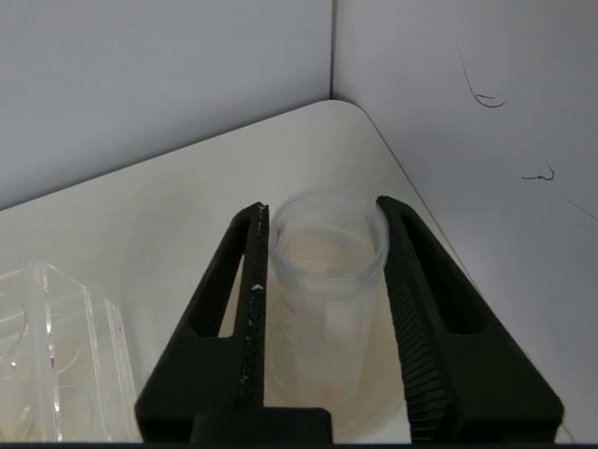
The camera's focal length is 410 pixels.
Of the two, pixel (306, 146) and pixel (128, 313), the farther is pixel (306, 146).
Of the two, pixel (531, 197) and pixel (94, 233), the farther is pixel (94, 233).
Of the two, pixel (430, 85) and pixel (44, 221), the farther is pixel (44, 221).
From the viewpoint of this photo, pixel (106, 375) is 0.210 meters away.
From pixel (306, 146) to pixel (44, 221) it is 0.186 meters.
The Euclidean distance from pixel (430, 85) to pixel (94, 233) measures 0.219 meters.
